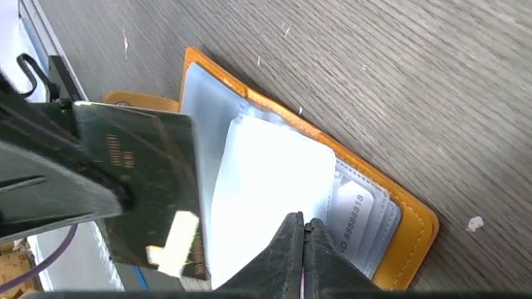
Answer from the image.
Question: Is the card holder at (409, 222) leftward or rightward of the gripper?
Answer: right

